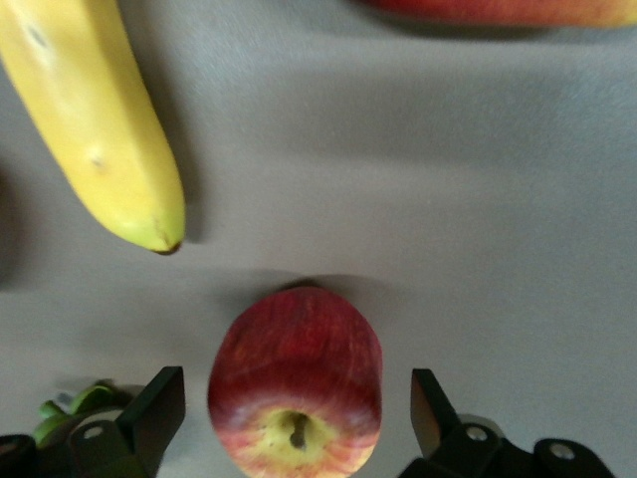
Does this frame include the apple? Answer yes or no.

yes

At which pixel can you see the banana, and how far away, in inches? (Use None if it's out of view.)

[94, 119], 4.9 inches

